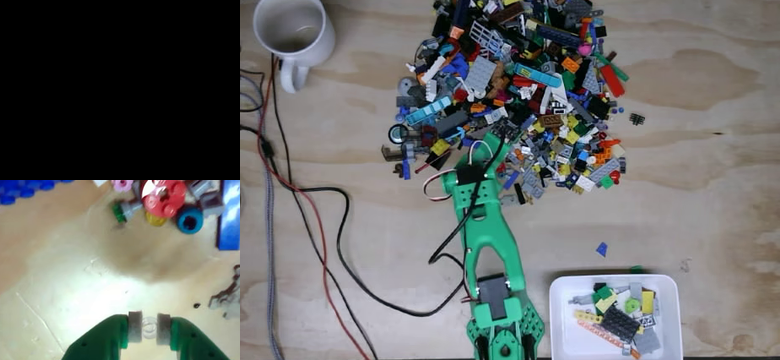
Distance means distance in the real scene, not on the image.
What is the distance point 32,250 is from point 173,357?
0.143 m

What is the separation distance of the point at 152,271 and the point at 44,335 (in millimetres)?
107

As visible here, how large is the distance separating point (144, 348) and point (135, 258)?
3.03 inches

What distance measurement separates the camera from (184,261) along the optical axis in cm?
15.7

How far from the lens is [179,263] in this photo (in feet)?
0.519

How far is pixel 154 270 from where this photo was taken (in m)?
0.161

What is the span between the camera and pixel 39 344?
0.622 feet

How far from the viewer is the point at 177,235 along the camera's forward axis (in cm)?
15.2

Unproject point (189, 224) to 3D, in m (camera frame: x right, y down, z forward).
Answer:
(0.047, -0.031, 0.146)

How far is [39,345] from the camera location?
0.623ft

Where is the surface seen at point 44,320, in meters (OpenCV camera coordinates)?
(-0.063, 0.042, 0.181)

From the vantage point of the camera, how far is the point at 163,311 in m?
0.171

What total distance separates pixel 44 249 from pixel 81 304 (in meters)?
0.052

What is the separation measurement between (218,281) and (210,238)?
0.111 feet

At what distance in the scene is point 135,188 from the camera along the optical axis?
0.141m

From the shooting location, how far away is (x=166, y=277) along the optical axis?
162mm

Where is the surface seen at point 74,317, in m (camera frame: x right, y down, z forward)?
(-0.037, 0.039, 0.178)

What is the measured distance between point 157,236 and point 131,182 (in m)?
0.040
